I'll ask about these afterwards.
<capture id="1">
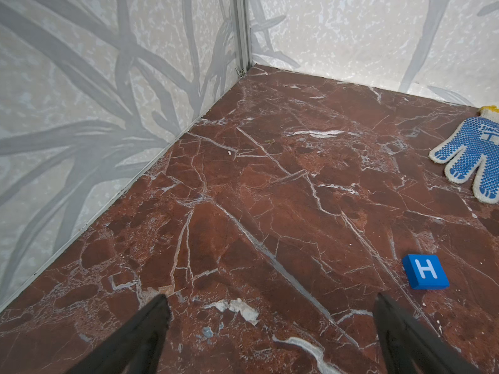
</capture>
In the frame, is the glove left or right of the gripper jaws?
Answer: right
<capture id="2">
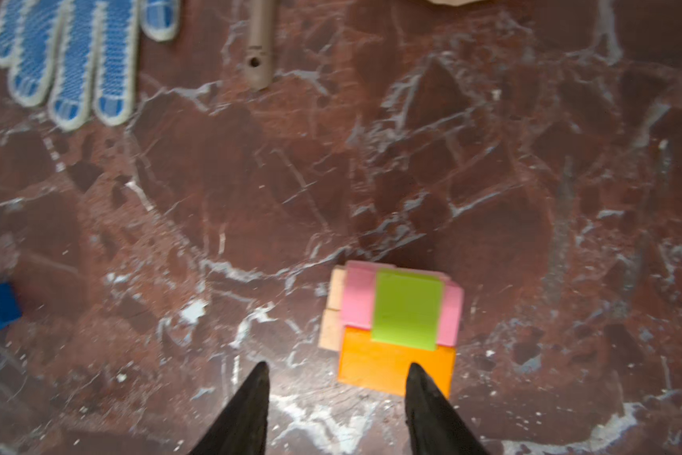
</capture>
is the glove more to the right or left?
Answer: left
